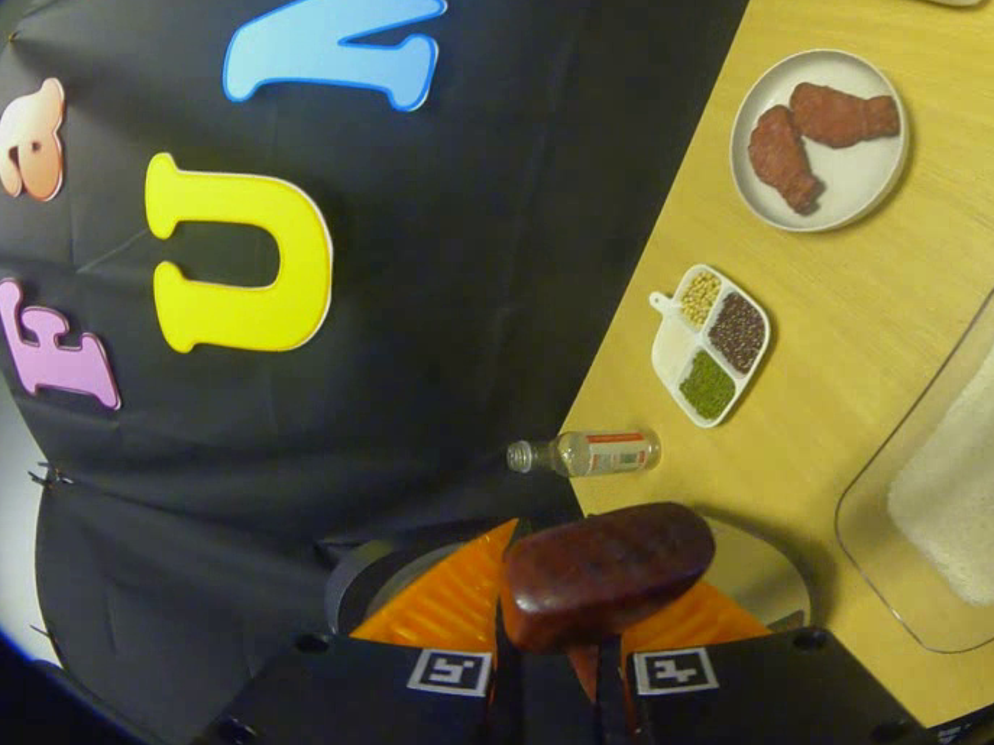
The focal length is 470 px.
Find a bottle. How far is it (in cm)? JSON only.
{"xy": [586, 453], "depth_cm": 58.2}
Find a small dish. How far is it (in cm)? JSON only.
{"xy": [711, 343], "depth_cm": 51.2}
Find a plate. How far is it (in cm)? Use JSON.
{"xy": [818, 139], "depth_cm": 35.6}
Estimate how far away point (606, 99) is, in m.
0.580
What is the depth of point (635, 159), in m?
0.642
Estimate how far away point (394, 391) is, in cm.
78.4
